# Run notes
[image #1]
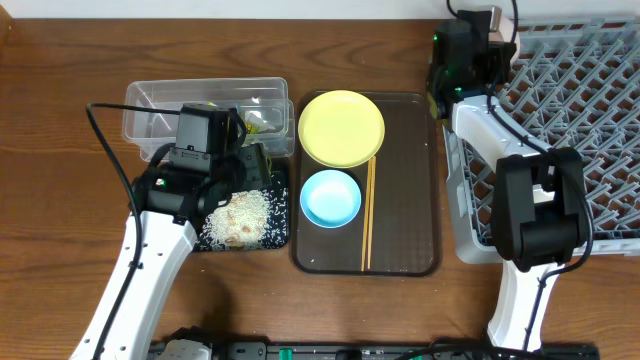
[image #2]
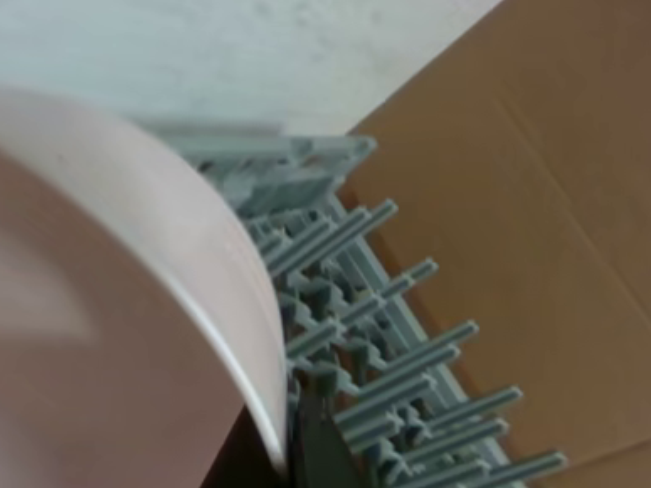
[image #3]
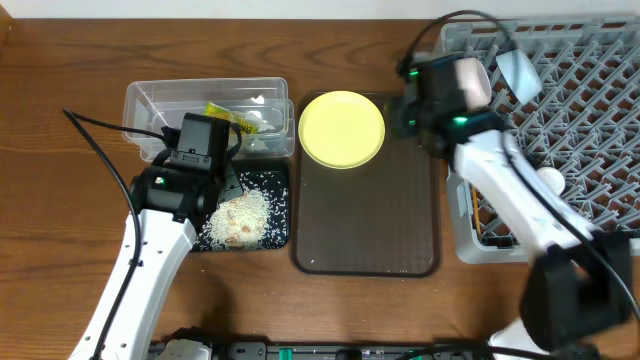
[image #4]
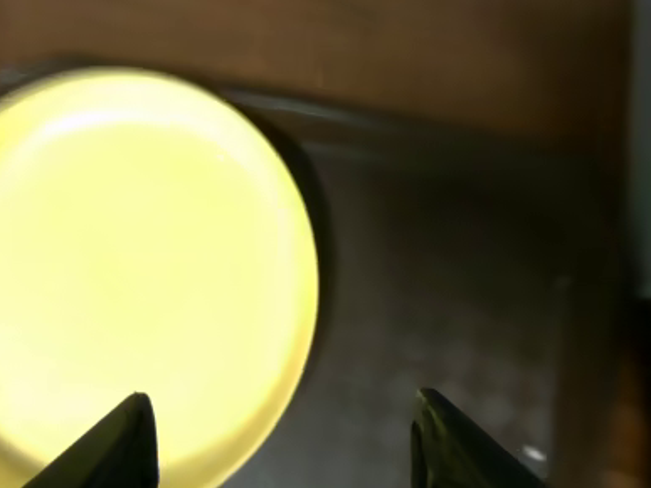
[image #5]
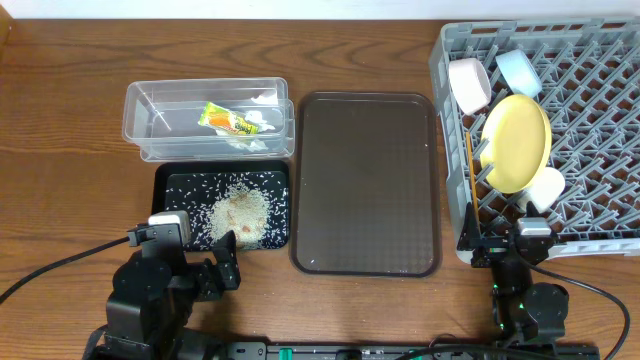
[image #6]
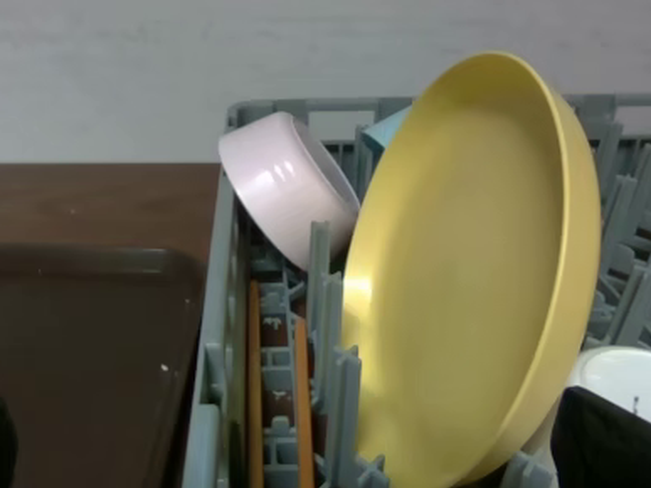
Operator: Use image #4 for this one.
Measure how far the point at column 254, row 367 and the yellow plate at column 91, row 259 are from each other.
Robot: 8.9 cm
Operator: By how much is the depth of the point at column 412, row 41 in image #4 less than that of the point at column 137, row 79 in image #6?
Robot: 29.5 cm
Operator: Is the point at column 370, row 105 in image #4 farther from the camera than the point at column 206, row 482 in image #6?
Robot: yes
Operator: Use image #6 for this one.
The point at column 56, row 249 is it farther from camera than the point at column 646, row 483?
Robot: yes
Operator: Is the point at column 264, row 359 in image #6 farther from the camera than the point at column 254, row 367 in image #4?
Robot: yes
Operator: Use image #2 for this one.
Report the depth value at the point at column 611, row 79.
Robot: 50.7 cm
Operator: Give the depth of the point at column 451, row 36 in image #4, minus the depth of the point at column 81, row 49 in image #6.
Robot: -27.6 cm
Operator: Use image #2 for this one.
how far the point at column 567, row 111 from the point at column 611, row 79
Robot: 4.2 cm
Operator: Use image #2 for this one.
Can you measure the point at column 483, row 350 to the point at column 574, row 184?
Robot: 18.2 cm
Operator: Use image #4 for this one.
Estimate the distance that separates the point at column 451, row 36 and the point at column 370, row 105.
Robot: 4.9 cm
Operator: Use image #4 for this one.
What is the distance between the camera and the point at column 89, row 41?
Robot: 25.9 cm
